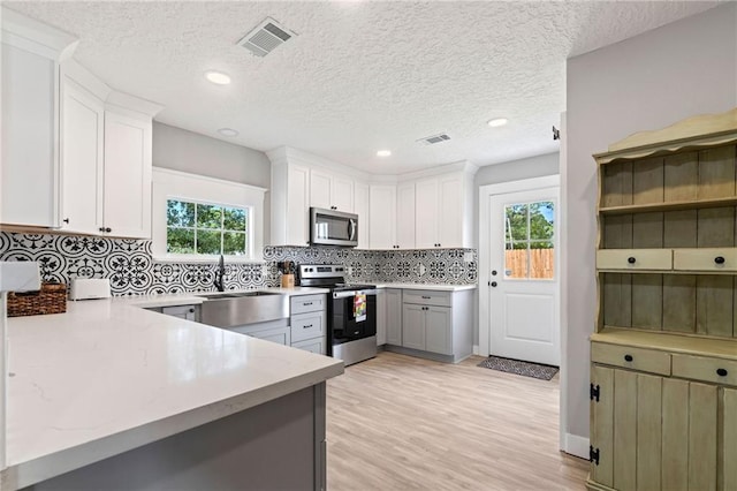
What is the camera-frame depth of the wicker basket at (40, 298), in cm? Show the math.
Opposite edges: (7, 301), (67, 297)
True span across the view ≈ 32.6 cm
Apparent span = √((67 − 7)² + (301 − 297)²) = 60 px
Focal length ≈ 350 px
Distance = focal length × true span ÷ apparent span = 350 × 32.6 ÷ 60 = 190.2 cm
